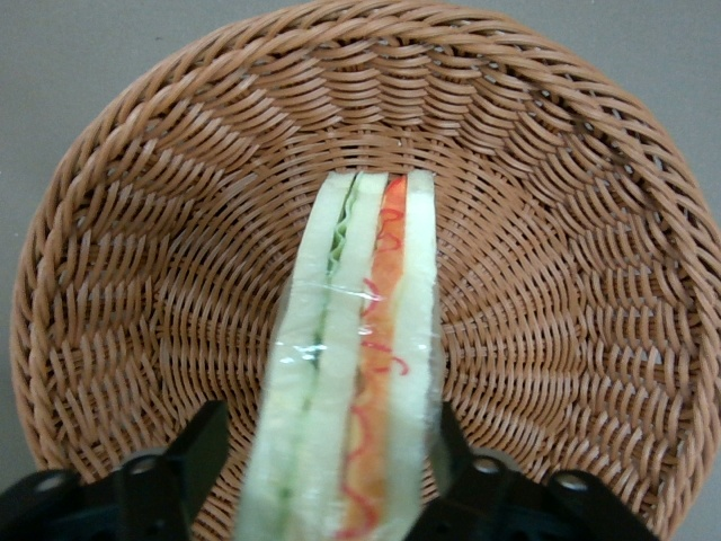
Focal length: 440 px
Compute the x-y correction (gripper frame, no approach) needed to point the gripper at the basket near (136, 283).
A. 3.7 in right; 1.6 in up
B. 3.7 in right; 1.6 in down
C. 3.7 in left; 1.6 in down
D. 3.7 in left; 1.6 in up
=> D
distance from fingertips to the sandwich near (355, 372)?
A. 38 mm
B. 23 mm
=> A
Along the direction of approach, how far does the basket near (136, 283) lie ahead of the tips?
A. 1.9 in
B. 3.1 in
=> A
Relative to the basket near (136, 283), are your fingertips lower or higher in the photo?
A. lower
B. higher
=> A
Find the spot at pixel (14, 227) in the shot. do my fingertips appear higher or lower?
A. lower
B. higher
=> A
